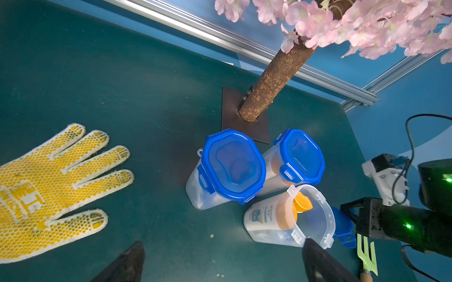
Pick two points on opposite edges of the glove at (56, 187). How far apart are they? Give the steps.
Real span ≈ 14.2 cm
Endpoints: (41, 145), (76, 239)
Apparent span = √((76 - 41)² + (239 - 145)²) = 100 px
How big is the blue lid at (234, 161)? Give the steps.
Real span ≈ 8.2 cm
Endpoints: (224, 197), (242, 133)
Apparent span = √((242 - 224)² + (197 - 133)²) = 66 px
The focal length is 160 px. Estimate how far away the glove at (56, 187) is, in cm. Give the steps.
Distance from the camera = focal length × real span / apparent span = 160 × 14.2 / 100 = 22.7 cm
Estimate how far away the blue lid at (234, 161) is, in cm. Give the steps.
Distance from the camera = focal length × real span / apparent span = 160 × 8.2 / 66 = 19.9 cm
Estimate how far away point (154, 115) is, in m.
0.327
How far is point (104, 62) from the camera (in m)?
0.328
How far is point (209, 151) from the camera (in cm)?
18.4
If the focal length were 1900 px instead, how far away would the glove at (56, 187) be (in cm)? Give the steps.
Distance from the camera = focal length × real span / apparent span = 1900 × 14.2 / 100 = 269.8 cm
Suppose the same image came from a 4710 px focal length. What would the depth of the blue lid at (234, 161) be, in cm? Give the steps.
Distance from the camera = focal length × real span / apparent span = 4710 × 8.2 / 66 = 585.2 cm
